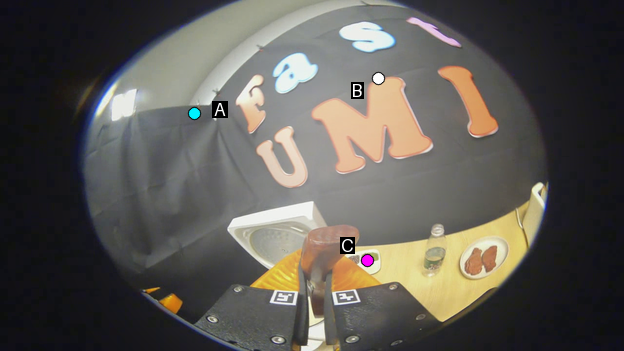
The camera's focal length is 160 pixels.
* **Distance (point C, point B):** 30.4 inches
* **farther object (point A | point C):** point A
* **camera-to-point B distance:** 15.8 inches
